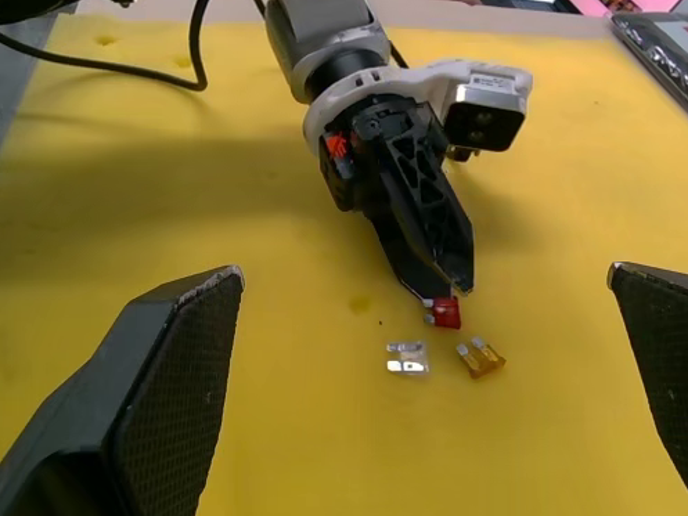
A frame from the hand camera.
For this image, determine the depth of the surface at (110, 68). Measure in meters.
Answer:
about 0.385 m
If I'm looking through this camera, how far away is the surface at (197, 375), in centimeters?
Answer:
about 8.1 cm
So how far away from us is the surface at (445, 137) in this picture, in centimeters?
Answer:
about 28.0 cm
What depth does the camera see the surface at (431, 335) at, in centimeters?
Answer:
about 26.8 cm
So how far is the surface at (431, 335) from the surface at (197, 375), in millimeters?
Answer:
about 199 mm
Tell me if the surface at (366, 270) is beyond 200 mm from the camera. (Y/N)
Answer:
Y
